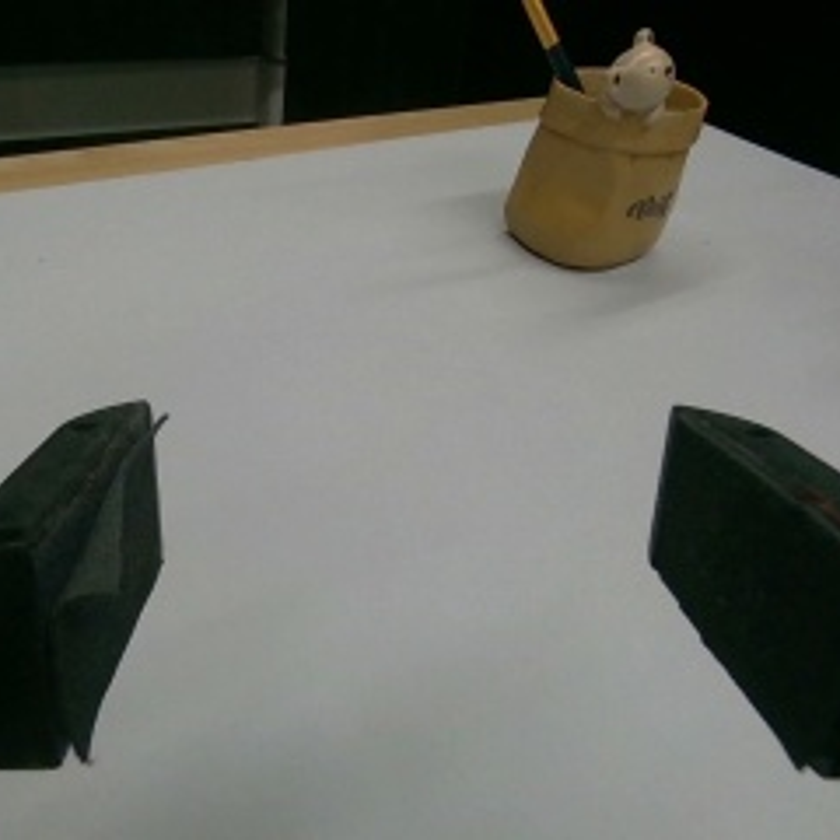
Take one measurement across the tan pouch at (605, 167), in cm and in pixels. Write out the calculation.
True size ≈ 7.6 cm
Endpoints: (533, 139), (677, 195)
Size in pixels = sqrt((677 - 533)^2 + (195 - 139)^2) = 155 px
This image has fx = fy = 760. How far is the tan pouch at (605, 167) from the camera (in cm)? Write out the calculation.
Depth = focal length * true size / size in pixels = 760 * 7.6 / 155 = 37.3 cm
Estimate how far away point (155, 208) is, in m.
0.392
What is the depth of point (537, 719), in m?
0.188
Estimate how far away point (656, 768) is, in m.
0.181
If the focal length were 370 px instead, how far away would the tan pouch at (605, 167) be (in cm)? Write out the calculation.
Depth = focal length * true size / size in pixels = 370 * 7.6 / 155 = 18.1 cm
